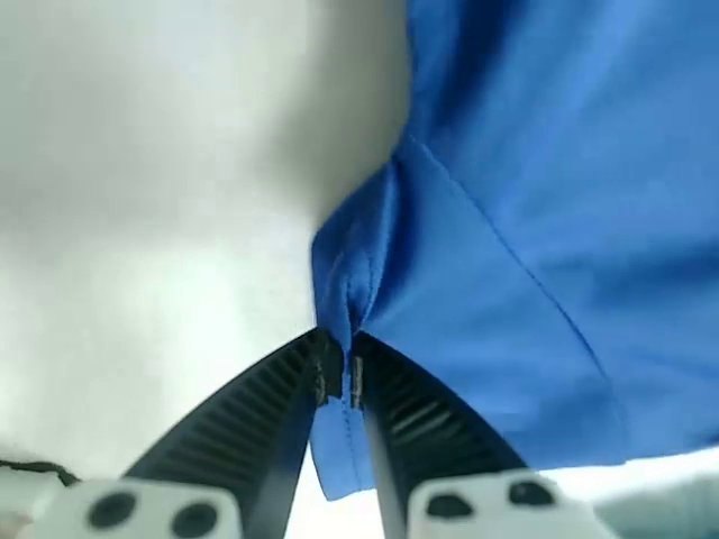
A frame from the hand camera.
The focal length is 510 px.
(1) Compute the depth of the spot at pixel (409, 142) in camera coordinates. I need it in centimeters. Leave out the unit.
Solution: 13.8
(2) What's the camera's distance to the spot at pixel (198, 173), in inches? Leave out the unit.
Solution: 5.5
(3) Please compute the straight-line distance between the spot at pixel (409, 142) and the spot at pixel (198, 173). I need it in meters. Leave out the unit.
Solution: 0.059
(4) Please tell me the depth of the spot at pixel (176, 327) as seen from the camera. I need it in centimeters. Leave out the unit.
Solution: 15.5
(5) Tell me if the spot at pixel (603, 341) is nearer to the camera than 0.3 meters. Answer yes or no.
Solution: Yes
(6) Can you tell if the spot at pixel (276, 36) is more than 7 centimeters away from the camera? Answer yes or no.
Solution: Yes
